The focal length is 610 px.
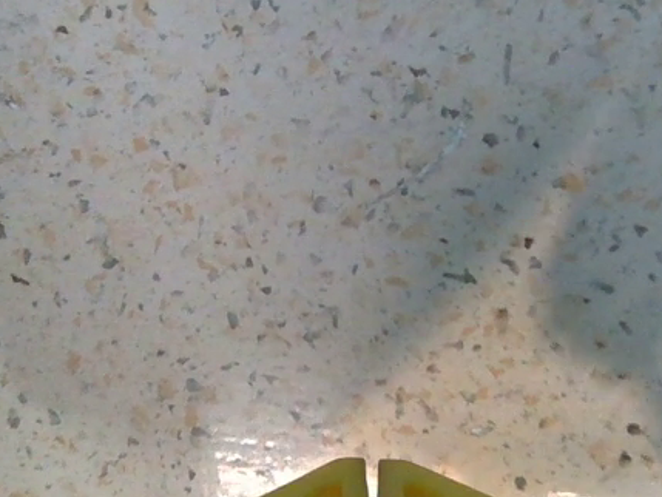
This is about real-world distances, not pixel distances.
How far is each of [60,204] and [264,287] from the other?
0.140ft

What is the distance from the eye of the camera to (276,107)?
103 mm

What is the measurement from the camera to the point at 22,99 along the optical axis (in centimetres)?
11.6

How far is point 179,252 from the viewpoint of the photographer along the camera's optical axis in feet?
0.367

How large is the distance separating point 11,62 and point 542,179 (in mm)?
97

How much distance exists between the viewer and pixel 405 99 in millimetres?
97

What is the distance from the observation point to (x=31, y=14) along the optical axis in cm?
11.3

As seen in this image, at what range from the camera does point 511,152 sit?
94 mm

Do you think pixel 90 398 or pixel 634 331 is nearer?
pixel 634 331

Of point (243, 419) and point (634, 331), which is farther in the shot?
point (243, 419)

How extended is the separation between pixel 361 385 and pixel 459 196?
0.122 ft

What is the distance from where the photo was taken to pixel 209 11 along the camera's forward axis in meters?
0.104

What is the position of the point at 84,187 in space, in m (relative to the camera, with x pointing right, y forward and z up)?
(-0.046, 0.115, 0.011)

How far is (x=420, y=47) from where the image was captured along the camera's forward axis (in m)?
0.096

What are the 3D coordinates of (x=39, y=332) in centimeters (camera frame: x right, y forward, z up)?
(-5.8, 12.2, -1.7)

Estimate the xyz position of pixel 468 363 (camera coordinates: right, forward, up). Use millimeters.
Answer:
(23, 101, -20)

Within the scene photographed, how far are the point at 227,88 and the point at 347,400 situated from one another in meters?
0.058

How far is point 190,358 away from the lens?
0.115 meters

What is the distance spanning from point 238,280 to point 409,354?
0.109ft

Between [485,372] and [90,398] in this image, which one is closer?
[485,372]

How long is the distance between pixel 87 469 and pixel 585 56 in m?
0.121
